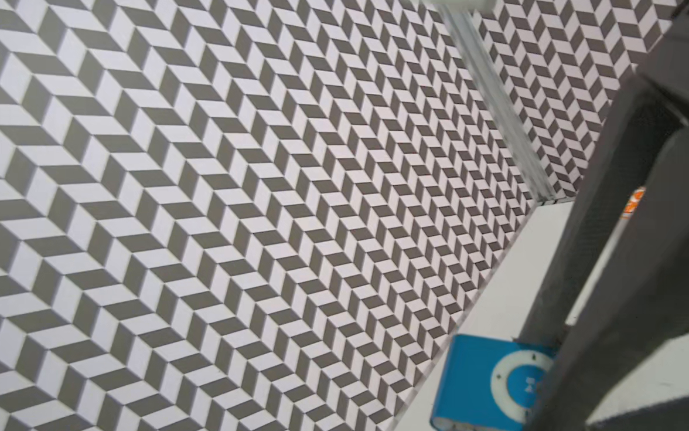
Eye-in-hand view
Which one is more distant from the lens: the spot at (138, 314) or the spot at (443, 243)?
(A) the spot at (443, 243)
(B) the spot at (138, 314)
A
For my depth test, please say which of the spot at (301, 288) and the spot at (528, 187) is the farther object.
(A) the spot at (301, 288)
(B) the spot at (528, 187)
B
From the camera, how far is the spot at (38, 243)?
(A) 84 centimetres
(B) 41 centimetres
B
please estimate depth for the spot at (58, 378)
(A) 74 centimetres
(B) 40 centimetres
B
